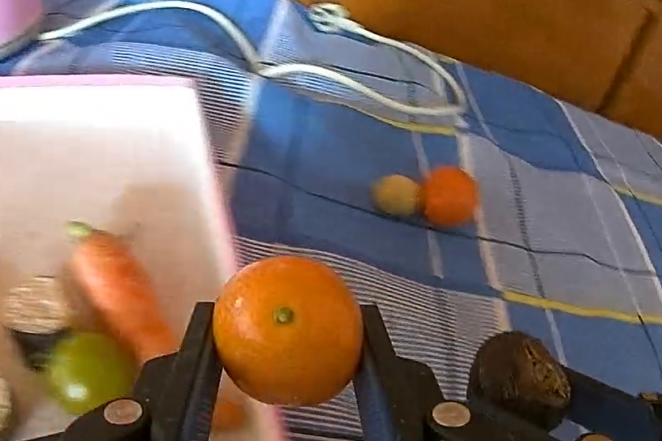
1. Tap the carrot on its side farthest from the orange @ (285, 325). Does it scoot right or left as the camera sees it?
right
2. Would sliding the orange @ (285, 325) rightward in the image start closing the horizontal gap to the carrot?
no
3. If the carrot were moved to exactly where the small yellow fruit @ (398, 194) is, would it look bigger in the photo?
no
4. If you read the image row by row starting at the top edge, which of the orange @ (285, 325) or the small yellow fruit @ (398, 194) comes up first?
the small yellow fruit
